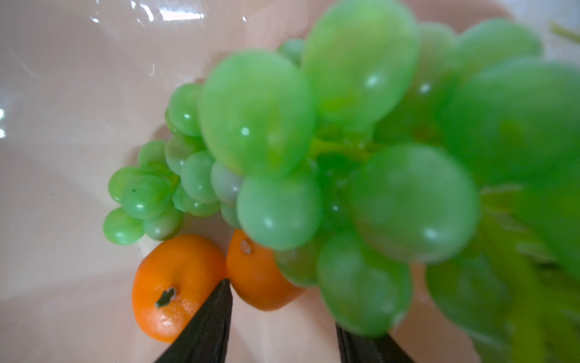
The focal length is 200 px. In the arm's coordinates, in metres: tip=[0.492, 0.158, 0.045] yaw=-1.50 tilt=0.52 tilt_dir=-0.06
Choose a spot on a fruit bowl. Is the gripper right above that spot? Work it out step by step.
Fruit bowl: at (97, 59)
Going straight down, the gripper lands at: (284, 291)
Error right in the picture ≈ -0.094 m
Error up in the picture ≈ 0.104 m
Picture right, in the arm's axes = (cos(yaw), sin(yaw)) = (cos(-1.50), sin(-1.50)) = (0.071, -0.997)
Picture up, in the arm's axes = (-sin(yaw), cos(yaw)) = (0.997, 0.071)
Move = error right * picture right + error up * picture up = -0.094 * (0.071, -0.997) + 0.104 * (0.997, 0.071) = (0.097, 0.101) m
New position = tip + move = (0.492, 0.158) + (0.097, 0.101) = (0.589, 0.259) m
Length of the move = sqrt(0.097^2 + 0.101^2) = 0.140 m
Lined up (within 0.02 m)? 0.140 >= 0.02, so no
